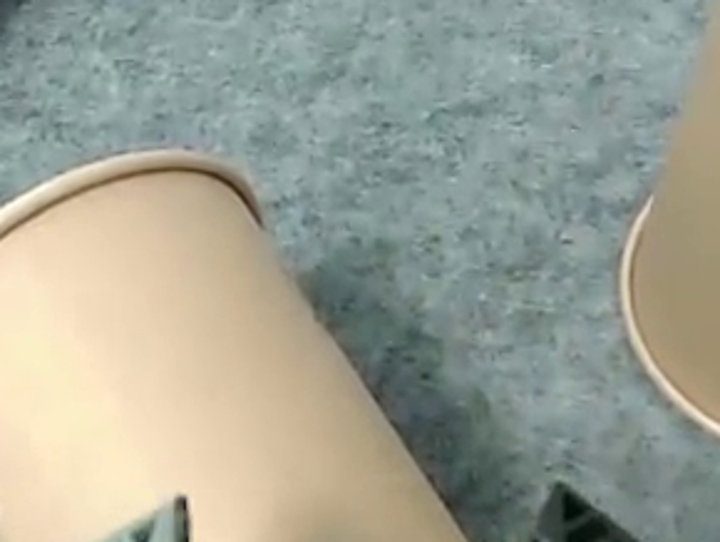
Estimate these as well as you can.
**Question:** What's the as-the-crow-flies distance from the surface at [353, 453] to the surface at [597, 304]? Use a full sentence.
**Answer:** The segment joining the surface at [353, 453] and the surface at [597, 304] has a length of 84 mm.

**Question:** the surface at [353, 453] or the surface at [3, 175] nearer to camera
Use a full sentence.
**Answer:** Of the surface at [353, 453] and the surface at [3, 175], nearest the camera position is the surface at [353, 453].

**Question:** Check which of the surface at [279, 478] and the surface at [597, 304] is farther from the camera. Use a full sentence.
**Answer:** In this photo, of the surface at [279, 478] and the surface at [597, 304], the more distant one is the surface at [597, 304].

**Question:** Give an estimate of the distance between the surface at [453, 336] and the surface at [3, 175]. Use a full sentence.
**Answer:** The estimated distance from the surface at [3, 175] to the surface at [453, 336] is 121 mm.

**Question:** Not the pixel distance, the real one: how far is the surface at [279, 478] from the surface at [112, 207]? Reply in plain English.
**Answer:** Straight-line distance, the surface at [279, 478] to the surface at [112, 207]: 49 mm.

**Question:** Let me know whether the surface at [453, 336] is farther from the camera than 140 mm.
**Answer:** Yes.

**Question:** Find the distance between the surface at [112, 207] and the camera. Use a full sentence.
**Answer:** Seen from the camera, the surface at [112, 207] lies at a depth of 169 mm.

